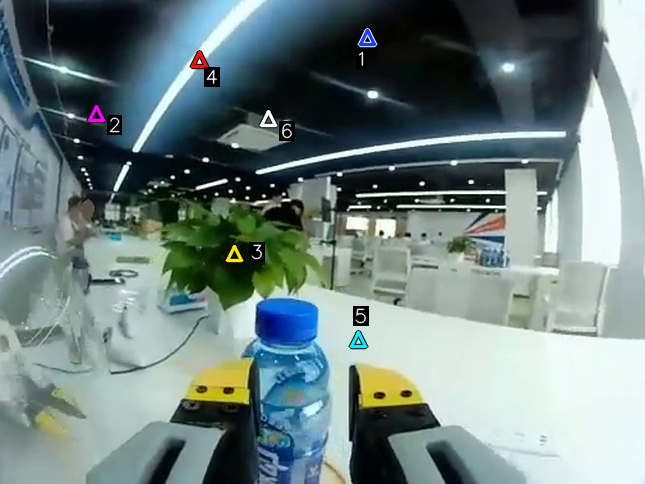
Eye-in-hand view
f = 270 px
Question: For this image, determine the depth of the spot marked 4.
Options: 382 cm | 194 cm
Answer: 194 cm

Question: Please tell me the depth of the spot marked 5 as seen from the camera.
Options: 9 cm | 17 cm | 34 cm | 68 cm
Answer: 68 cm

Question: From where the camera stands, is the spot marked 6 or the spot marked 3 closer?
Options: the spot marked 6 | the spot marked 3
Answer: the spot marked 3

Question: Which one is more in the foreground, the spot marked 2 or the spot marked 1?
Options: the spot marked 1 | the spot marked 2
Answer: the spot marked 1

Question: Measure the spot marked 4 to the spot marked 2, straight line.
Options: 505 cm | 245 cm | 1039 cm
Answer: 245 cm

